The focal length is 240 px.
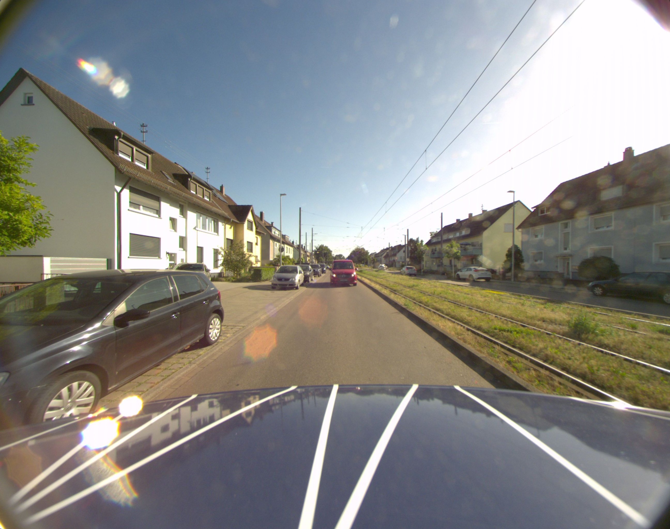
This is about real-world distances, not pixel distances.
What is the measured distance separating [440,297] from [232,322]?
9.14 m

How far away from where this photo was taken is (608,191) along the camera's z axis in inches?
812

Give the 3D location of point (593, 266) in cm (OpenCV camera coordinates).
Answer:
(1940, -2, 1772)

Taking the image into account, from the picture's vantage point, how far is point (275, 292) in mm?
13206

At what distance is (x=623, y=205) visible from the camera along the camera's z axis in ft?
61.0

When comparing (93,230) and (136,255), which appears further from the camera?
(136,255)

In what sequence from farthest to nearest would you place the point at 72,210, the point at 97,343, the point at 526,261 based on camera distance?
1. the point at 526,261
2. the point at 72,210
3. the point at 97,343

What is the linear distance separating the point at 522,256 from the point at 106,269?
3584 centimetres

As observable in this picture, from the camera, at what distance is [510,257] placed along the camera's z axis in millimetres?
26368

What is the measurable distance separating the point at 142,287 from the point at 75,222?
14.7 meters

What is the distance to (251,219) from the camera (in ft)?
96.3

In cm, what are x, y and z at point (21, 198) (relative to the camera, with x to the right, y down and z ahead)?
(-692, -152, 518)

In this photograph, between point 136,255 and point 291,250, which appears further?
point 291,250

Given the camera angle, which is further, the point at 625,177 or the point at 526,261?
the point at 526,261

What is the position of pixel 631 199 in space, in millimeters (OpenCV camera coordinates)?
(23249, -5365, 18557)

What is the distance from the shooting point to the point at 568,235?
2364 centimetres

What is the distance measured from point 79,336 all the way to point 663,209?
30017 millimetres

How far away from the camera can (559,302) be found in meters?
10.2

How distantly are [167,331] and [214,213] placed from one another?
2113cm

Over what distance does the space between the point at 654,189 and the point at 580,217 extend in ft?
15.8

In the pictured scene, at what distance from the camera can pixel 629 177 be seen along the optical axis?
19673mm

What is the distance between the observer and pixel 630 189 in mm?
19254

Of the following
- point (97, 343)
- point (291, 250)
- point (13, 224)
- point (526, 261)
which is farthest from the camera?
point (291, 250)
